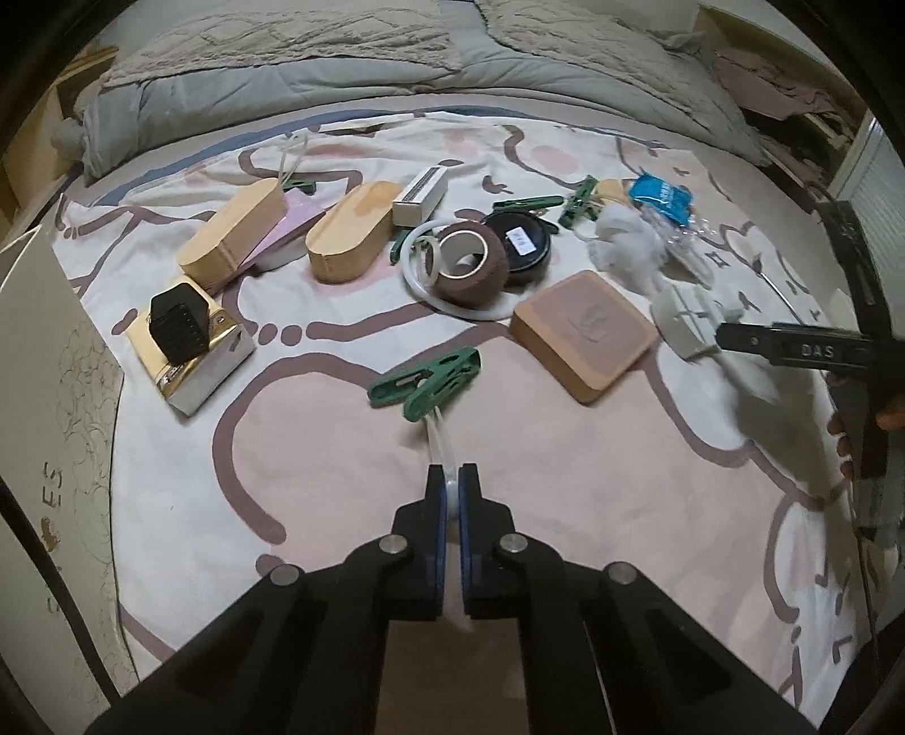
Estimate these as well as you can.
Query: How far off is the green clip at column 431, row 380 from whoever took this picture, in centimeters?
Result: 14.5 centimeters
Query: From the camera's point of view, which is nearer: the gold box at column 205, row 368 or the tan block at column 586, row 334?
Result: the gold box
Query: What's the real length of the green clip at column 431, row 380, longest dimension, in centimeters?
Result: 5.1 centimeters
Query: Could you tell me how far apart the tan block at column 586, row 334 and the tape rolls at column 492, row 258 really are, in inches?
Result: 2.4 inches
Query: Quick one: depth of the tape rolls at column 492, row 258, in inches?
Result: 6.4 inches
